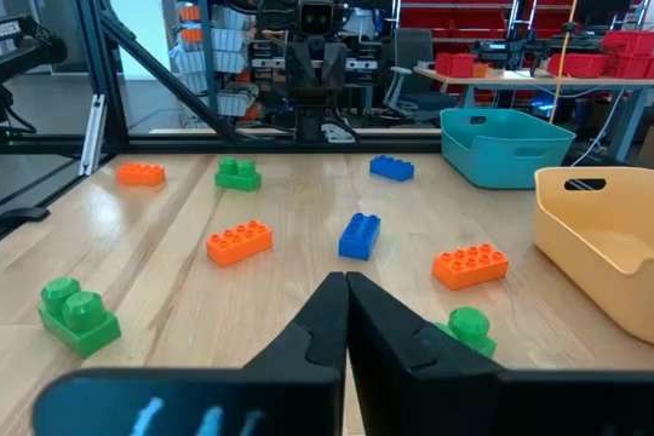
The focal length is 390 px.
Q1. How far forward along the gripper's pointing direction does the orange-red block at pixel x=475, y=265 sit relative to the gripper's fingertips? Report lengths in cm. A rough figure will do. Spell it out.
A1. twenty-three centimetres

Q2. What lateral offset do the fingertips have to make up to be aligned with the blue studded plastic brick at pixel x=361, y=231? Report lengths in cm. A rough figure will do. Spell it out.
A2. five centimetres right

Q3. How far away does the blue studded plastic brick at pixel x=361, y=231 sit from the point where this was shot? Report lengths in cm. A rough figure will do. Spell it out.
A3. forty-one centimetres

